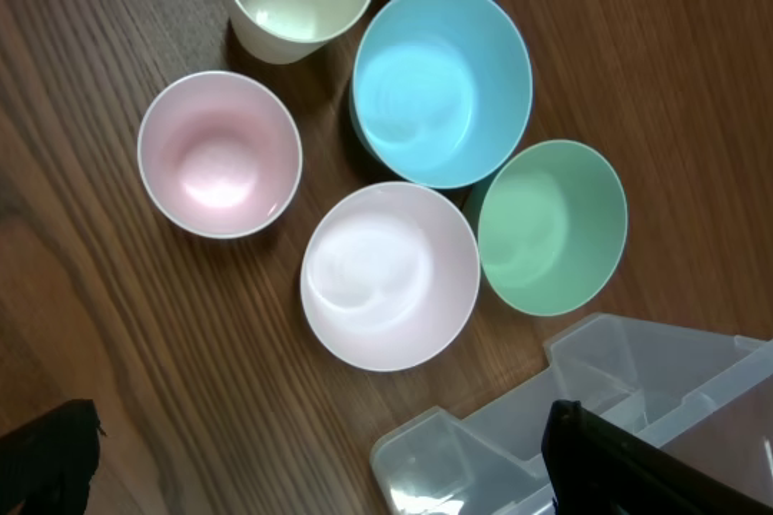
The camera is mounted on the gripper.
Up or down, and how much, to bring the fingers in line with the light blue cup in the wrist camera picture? 4.1 cm up.
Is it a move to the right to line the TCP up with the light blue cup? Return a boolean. true
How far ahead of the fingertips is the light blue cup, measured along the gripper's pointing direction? It's 27.4 cm.
